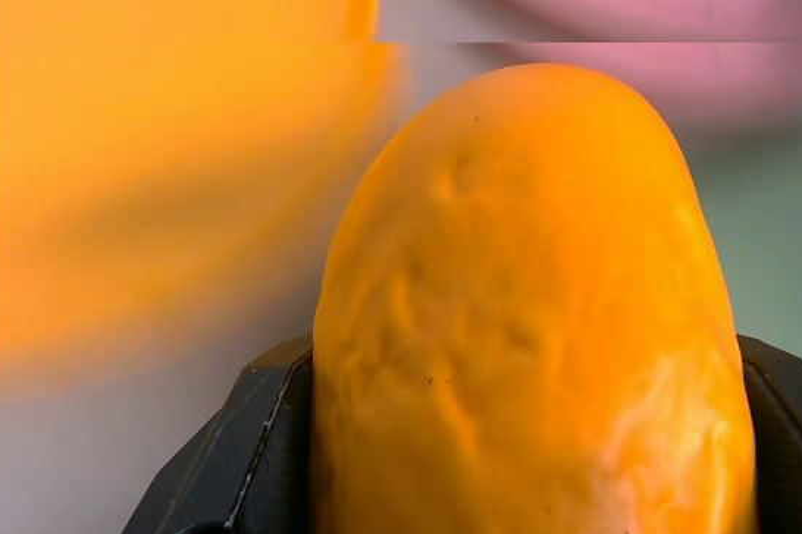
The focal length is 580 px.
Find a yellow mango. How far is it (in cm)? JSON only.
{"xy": [533, 432], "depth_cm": 5.9}
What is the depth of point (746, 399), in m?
0.072
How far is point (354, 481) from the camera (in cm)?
6.5
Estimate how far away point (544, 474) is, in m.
0.058
